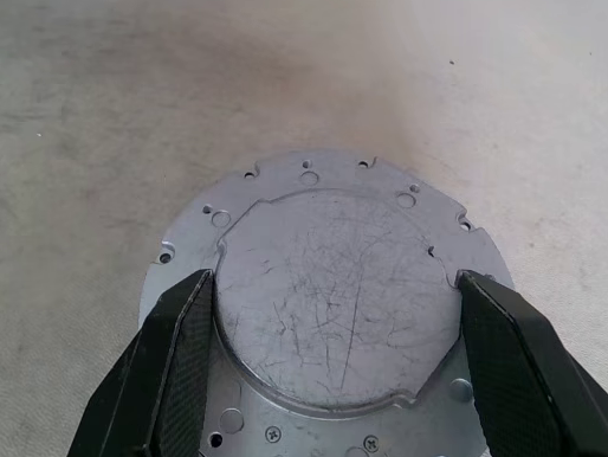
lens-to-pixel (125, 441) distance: 6.0 cm
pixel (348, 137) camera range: 17.9 cm
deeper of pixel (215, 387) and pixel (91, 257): pixel (91, 257)
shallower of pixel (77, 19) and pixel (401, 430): pixel (401, 430)
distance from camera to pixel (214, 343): 9.6 cm
